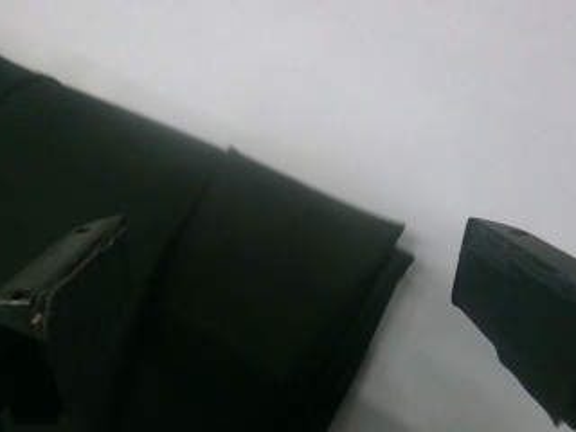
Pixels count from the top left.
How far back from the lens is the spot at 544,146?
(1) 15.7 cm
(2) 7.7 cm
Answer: (1) 15.7 cm
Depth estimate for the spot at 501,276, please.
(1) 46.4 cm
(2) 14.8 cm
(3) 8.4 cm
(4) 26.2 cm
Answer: (3) 8.4 cm
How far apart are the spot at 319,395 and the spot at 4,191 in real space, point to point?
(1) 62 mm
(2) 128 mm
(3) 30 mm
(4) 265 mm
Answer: (2) 128 mm
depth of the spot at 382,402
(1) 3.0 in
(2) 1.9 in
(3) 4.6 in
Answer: (3) 4.6 in
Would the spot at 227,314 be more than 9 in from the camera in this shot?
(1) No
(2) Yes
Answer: (1) No
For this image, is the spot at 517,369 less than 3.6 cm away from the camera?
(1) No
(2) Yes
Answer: (1) No
